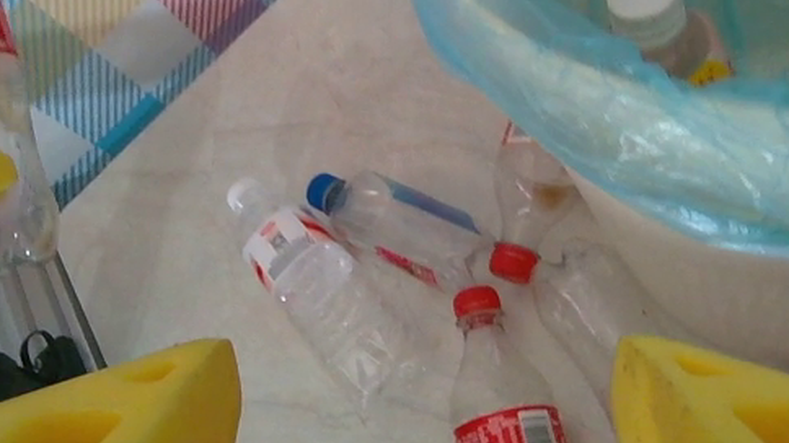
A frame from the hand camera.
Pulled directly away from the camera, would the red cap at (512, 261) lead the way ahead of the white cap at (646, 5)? yes
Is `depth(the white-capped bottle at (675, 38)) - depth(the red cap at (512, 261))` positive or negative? negative
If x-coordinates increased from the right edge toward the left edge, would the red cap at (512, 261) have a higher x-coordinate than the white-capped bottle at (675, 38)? yes
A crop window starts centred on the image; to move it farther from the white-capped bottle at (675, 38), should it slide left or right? left
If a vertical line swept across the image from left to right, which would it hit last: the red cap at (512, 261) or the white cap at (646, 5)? the white cap
